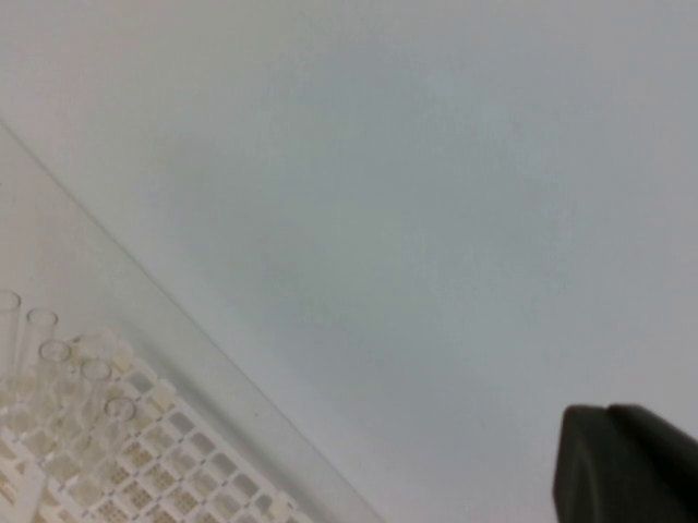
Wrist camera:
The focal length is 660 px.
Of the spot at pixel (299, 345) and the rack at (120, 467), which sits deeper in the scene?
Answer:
That would be the spot at pixel (299, 345).
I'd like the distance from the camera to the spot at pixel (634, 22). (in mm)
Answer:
It's about 300 millimeters away.
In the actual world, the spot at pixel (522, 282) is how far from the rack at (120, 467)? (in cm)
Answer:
Close to 27.1 centimeters.
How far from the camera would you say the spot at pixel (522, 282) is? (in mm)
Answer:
I'd estimate 374 millimeters.
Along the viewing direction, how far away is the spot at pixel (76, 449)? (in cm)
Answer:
Depth: 40.6 centimeters.
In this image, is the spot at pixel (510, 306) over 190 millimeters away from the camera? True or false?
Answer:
True
